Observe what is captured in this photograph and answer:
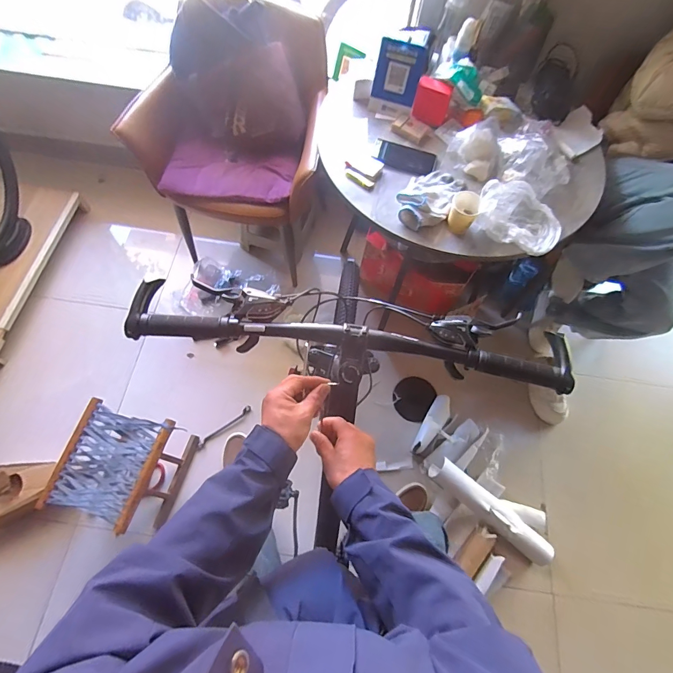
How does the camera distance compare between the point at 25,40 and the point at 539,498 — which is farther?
the point at 25,40

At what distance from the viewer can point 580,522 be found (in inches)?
62.55

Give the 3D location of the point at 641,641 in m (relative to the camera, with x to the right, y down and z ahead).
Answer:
(1.095, 1.095, 1.391)

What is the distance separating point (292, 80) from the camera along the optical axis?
115.8 centimetres

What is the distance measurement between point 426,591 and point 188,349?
1.24 meters

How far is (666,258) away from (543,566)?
99.0 centimetres

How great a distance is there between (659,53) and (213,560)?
4.773ft

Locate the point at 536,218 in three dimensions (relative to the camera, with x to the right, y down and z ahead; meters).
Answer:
(0.479, -0.281, 0.925)

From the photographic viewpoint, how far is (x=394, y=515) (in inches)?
20.01

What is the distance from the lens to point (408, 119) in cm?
101.6

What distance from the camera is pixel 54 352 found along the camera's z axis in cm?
145.1

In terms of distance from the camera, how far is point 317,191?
1.47m

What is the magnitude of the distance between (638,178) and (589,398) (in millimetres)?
978

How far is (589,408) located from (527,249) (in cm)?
112.8

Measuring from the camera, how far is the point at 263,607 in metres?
0.46

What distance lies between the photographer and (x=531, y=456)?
136.1 centimetres

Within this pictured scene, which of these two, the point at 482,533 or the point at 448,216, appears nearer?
the point at 448,216

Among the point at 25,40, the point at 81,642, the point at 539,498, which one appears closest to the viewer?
the point at 81,642

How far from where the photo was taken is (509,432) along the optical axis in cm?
142.4

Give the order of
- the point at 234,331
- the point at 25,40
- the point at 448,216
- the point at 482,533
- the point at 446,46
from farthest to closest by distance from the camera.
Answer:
the point at 25,40 → the point at 482,533 → the point at 446,46 → the point at 448,216 → the point at 234,331

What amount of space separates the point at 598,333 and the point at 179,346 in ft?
4.92

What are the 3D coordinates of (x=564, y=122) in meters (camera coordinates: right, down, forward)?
(0.639, -0.598, 1.084)
